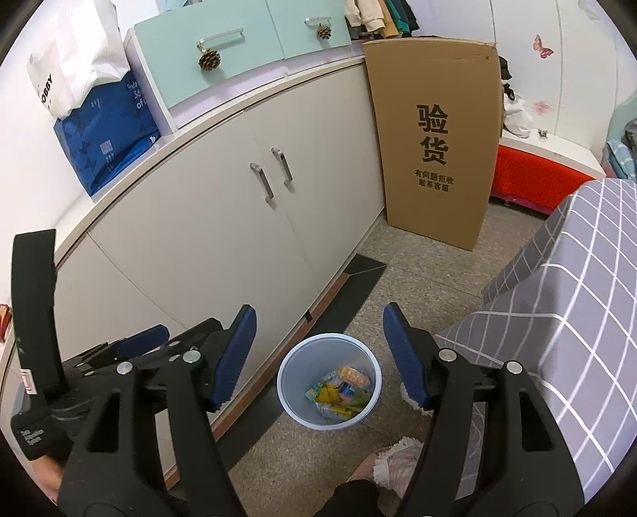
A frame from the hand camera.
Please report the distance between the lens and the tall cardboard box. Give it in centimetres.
about 70.4 centimeters
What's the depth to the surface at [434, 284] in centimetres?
about 87.1 centimeters
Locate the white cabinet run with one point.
[223, 223]
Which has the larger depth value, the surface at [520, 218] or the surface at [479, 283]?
the surface at [520, 218]
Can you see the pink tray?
no
